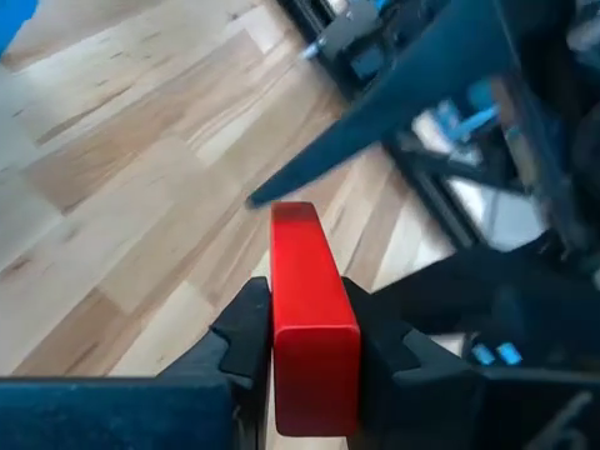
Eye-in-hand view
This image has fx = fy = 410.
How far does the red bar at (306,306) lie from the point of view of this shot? approx. 7.9 cm
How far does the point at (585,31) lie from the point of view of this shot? approx. 11.4 cm
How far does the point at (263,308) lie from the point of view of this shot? approx. 8.5 cm
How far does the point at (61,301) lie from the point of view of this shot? approx. 23.4 cm
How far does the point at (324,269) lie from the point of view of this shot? approx. 9.6 cm
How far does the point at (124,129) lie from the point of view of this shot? approx. 29.5 cm
